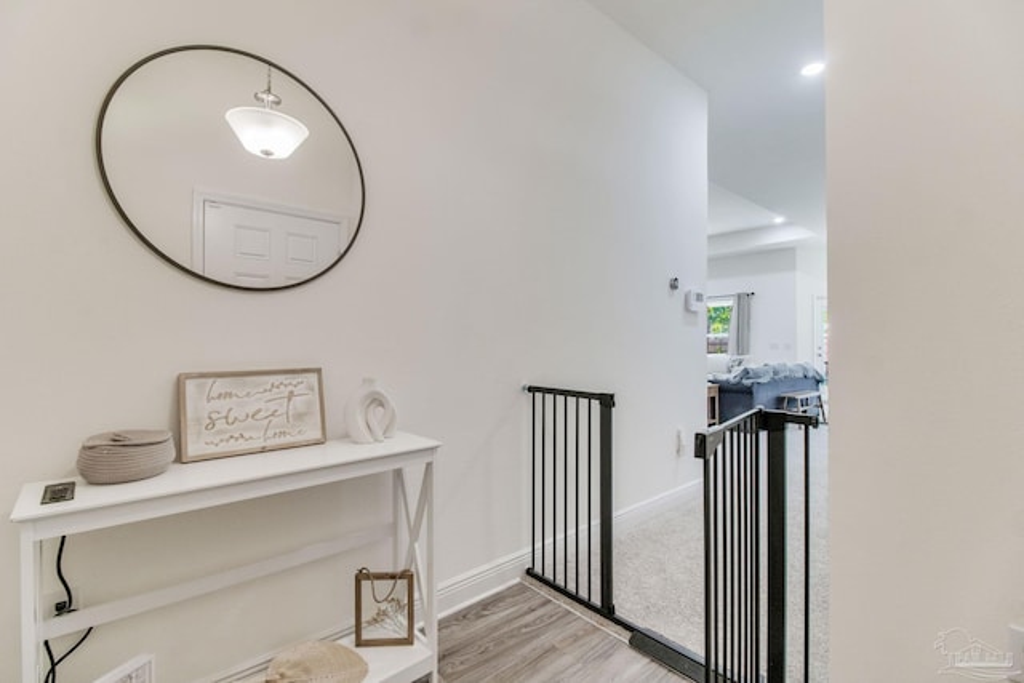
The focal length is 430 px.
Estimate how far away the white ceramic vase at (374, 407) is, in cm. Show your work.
Endpoints: (369, 378), (369, 443)
Actual size: about 22.8 cm
Apparent size = 443 - 378 = 65 px
Distance = focal length * actual size / apparent size = 430 * 22.8 / 65 = 150.8 cm
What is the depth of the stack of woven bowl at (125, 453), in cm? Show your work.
Endpoints: (76, 462), (175, 451)
Actual size: about 24.8 cm
Apparent size = sqrt((175 - 76)^2 + (462 - 451)^2) = 100 px
Distance = focal length * actual size / apparent size = 430 * 24.8 / 100 = 106.6 cm
